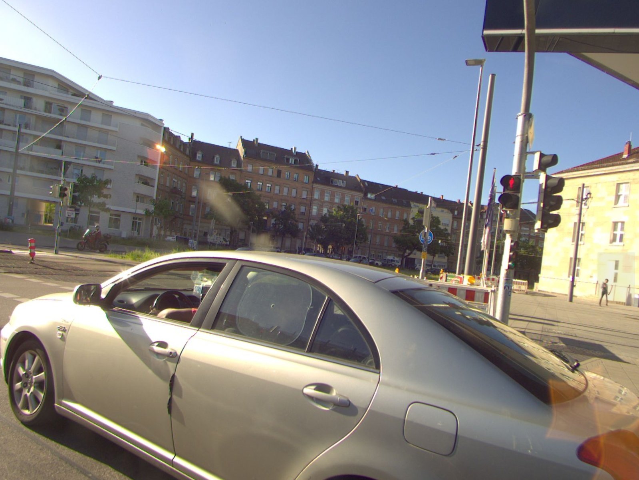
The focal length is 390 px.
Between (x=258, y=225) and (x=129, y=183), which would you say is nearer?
(x=129, y=183)

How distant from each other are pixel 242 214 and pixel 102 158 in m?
24.0

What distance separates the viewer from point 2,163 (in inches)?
2091

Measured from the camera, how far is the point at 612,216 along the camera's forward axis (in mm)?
38216

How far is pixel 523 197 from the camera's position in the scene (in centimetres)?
648

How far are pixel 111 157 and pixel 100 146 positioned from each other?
6.50 ft

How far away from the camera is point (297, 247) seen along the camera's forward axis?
230ft

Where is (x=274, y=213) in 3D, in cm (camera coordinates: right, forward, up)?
(-793, 6919, 453)

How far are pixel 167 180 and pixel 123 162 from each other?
10.1 m

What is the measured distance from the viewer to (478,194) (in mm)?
15573

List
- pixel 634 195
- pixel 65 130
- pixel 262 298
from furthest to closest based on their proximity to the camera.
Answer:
pixel 65 130 > pixel 634 195 > pixel 262 298

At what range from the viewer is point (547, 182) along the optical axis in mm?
6049

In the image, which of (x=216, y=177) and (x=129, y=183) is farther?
(x=216, y=177)

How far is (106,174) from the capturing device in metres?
58.2

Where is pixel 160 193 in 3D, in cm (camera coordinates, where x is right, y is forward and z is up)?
(-2701, 6613, 745)

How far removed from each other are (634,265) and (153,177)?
6232cm

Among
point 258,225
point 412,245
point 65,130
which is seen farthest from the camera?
point 412,245

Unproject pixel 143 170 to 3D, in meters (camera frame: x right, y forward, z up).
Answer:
(-27.30, 60.38, 10.32)

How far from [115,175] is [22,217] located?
13503mm

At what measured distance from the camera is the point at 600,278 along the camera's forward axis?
38.4 metres

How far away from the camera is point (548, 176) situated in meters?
6.07

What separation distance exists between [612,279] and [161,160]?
62621 millimetres

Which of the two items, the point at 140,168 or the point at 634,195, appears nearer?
the point at 634,195
